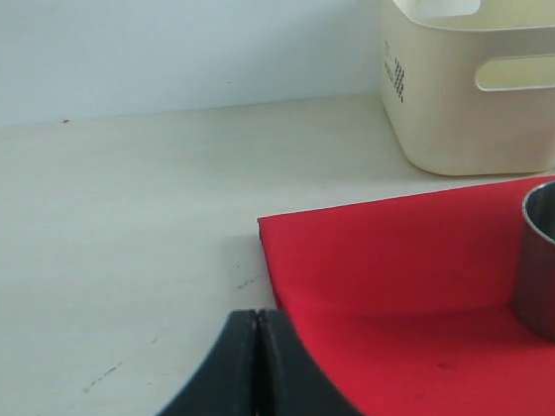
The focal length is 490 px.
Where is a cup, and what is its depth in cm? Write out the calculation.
Position in the image: (544, 282)
Edge pixels: (543, 184), (543, 335)
Span in pixels = 335 - 184 = 151 px
Physical span: about 9.2 cm
Depth = focal length * physical span / span in pixels = 490 * 9.2 / 151 = 29.9 cm
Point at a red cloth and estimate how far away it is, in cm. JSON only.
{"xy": [391, 287], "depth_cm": 34.7}
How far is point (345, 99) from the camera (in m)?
0.653
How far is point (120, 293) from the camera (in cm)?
38.3
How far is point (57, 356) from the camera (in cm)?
33.9
